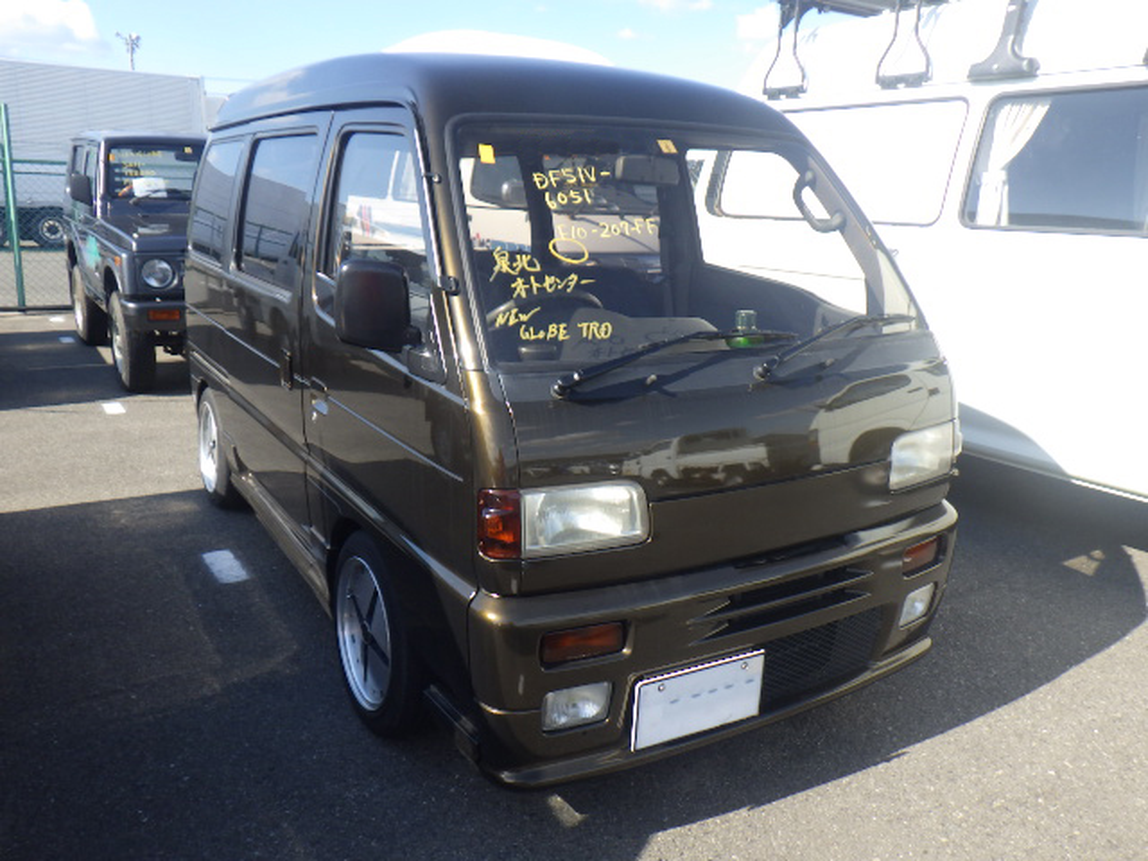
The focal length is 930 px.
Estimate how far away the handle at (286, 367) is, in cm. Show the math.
Endpoints: (287, 349), (288, 389)
Actual span ≈ 10.9 cm
Span in pixels = √((288 − 287)² + (389 − 349)²) = 40 px
Distance = focal length × actual span / span in pixels = 930 × 10.9 / 40 = 253.4 cm
